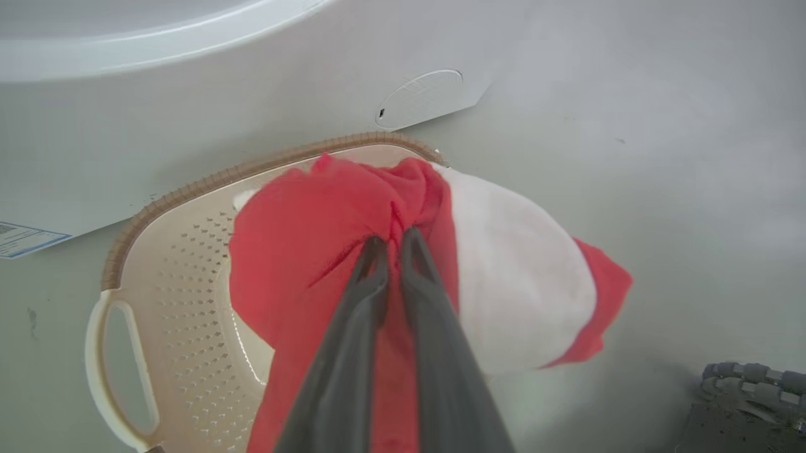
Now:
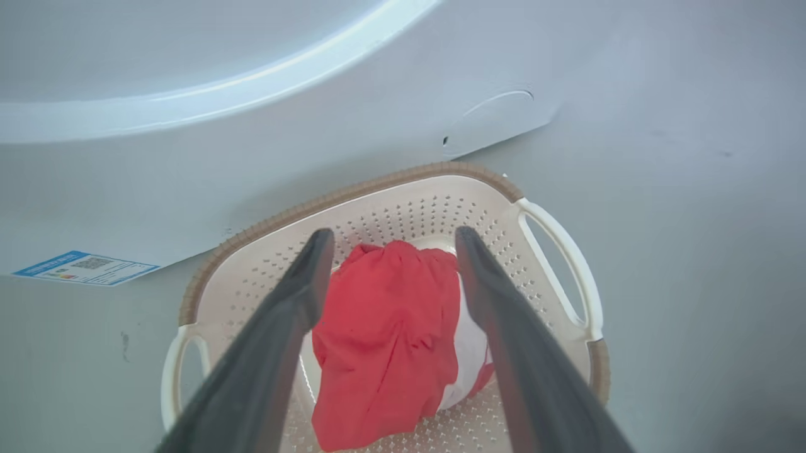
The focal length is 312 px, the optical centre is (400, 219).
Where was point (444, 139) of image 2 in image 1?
[381, 112]
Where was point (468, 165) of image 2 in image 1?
[400, 136]
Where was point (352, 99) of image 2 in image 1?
[287, 61]
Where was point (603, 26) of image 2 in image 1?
[522, 16]
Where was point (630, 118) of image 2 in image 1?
[546, 104]
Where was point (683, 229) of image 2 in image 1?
[583, 203]
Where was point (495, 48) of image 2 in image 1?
[427, 26]
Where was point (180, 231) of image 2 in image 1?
[94, 196]
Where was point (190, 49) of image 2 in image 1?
out of view
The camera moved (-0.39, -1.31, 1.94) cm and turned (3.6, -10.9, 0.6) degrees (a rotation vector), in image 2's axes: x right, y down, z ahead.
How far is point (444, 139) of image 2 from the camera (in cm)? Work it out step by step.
In image 1: (381, 112)
Lens distortion: small
Corrected for the turn = (381, 112) rotated by (-3.6, 10.9, -0.6) degrees = (439, 133)
Disparity in y = 133 - 139 = -6 px, too small to triangulate
Depth ≈ 34.4 cm
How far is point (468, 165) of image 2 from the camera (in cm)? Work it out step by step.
In image 1: (400, 136)
Lens distortion: small
Corrected for the turn = (400, 136) rotated by (-3.6, 10.9, -0.6) degrees = (459, 155)
Disparity in y = 155 - 165 = -10 px
Pixels from centre = 155 - 219 = -64 px
Depth = (focal length · move down - pixels from centre · move ahead) / disparity = (312 · (-1.31) - (-64) · 1.94) / (-10) = (-408.72 - (-124.16)) / (-10) = -284.56 / (-10) = 28.5 cm
